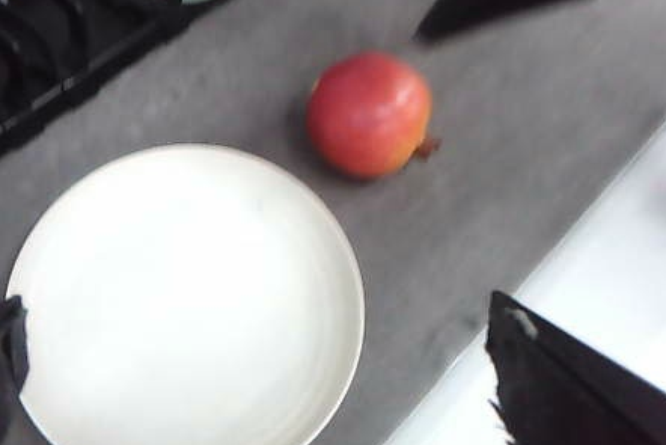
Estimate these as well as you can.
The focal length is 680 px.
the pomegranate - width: 82 millimetres
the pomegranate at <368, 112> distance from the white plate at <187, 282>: 155 millimetres
